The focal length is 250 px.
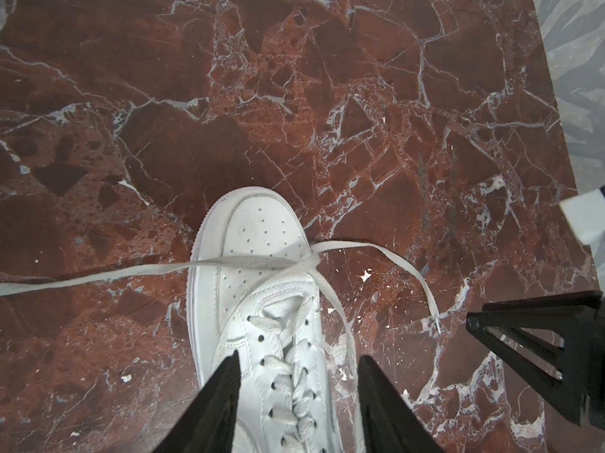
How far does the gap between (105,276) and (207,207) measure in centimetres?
8.8

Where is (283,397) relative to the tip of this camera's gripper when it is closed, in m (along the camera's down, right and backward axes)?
(0.041, -0.009, -0.052)

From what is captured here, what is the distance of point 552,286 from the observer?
14.35 inches

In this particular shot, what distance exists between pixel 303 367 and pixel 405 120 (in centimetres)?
27.5

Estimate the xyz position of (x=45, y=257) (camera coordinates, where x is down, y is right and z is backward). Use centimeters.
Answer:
(2.1, -18.4, -18.0)

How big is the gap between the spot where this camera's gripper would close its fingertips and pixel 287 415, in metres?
0.067

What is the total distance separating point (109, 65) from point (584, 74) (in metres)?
0.680

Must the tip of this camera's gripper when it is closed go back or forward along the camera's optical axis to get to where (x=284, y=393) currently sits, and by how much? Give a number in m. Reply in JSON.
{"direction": "forward", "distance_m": 0.053}

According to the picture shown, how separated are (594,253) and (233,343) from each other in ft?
2.058

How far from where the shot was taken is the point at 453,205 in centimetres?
31.6

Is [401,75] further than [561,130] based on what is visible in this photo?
No

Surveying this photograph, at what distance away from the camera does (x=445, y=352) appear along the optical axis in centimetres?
29.1

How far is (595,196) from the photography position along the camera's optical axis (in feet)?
0.537

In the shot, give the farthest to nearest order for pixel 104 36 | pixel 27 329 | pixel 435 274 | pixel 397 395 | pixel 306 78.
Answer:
pixel 435 274, pixel 306 78, pixel 104 36, pixel 27 329, pixel 397 395

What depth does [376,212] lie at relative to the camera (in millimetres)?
278

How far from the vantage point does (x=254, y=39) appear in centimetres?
24.9

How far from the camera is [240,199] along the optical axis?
18.2cm

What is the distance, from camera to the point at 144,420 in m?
0.190

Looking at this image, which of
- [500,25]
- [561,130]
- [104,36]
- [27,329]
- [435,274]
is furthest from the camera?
[561,130]

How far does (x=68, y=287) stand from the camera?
18.2 centimetres

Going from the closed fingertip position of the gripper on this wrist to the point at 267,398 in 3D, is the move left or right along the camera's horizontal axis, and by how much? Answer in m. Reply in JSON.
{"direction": "left", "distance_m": 0.018}

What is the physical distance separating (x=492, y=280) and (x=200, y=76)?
1.296 feet

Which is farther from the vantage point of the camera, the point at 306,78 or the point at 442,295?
the point at 442,295

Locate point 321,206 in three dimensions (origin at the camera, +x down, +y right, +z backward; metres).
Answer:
(-0.019, 0.019, -0.256)

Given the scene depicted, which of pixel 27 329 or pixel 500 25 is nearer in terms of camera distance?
pixel 27 329

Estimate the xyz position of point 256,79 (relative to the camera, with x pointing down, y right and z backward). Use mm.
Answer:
(-133, -44, -246)

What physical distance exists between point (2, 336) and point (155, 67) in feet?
0.708
